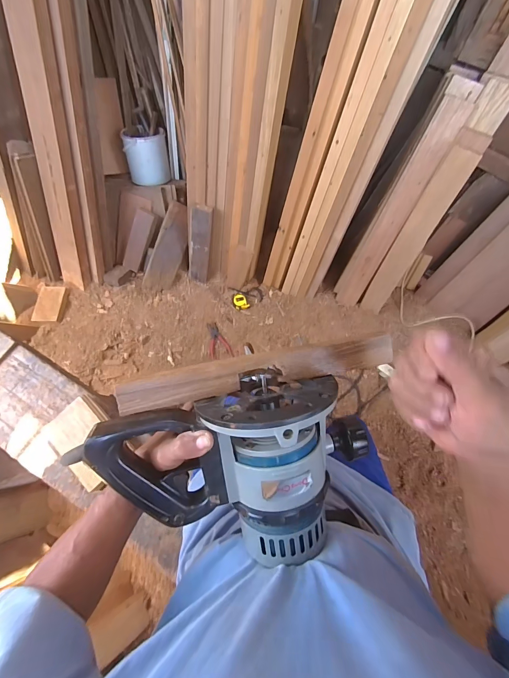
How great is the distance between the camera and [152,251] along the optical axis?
4.482ft

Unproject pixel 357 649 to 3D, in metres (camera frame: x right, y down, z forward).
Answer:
(0.076, 0.229, 0.238)

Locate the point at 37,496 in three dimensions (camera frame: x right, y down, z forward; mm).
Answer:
(-647, 468, 963)

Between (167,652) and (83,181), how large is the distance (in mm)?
1289

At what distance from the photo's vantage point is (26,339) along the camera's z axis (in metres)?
1.235

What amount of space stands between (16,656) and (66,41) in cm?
132.3

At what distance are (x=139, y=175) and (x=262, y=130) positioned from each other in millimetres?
641

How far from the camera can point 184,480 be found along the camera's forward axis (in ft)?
1.170

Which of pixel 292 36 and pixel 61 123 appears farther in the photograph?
pixel 61 123

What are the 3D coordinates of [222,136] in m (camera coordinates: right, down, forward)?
(-0.104, -0.649, 0.995)

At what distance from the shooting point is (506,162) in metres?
1.072

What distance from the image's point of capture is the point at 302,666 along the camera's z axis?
0.225m

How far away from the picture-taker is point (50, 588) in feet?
1.070

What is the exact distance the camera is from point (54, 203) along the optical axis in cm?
116.1

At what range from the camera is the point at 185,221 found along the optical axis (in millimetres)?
1322

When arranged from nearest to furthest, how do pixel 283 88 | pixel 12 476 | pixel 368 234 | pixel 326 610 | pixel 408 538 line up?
pixel 326 610, pixel 408 538, pixel 283 88, pixel 12 476, pixel 368 234

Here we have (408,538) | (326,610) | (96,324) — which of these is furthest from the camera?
(96,324)

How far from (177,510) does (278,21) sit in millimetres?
1022

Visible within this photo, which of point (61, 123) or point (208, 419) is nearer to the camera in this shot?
point (208, 419)

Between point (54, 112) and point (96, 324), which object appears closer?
point (54, 112)

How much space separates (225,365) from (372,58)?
35.10 inches

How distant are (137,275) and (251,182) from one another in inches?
26.34

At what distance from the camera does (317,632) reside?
0.830 ft
